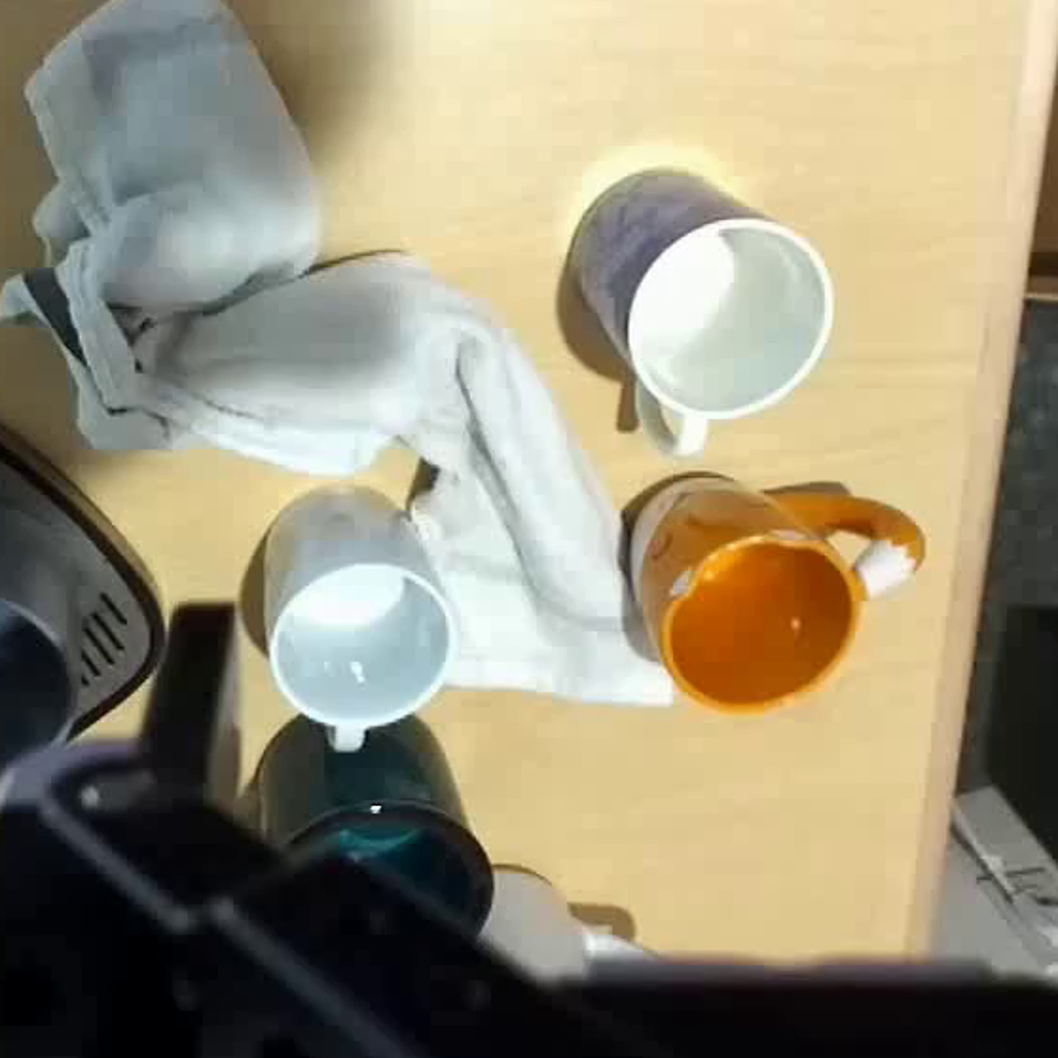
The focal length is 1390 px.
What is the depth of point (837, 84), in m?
0.592
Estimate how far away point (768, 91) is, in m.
0.589
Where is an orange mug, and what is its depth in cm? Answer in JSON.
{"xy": [755, 609], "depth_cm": 62.4}
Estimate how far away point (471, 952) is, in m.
0.089
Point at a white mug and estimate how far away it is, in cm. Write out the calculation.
Pixel: (361, 626)
Edge pixels: (293, 502), (401, 719)
Size in the image = √((401 - 293)² + (719 - 502)²) = 242 px
Physical size ≈ 10.8 cm
Depth = focal length · physical size / size in the image = 1390 · 10.8 / 242 = 62.0 cm
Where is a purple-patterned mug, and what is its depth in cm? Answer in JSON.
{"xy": [710, 294], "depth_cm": 57.5}
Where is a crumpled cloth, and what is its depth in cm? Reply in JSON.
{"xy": [300, 363], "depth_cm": 54.6}
